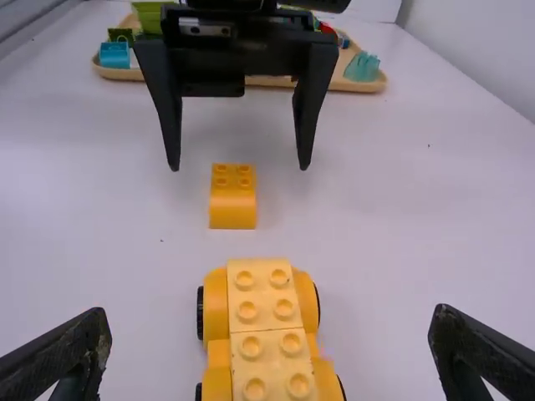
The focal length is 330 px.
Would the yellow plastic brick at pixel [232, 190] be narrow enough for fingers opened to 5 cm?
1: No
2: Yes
2
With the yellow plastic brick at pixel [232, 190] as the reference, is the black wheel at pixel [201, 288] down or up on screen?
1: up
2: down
2
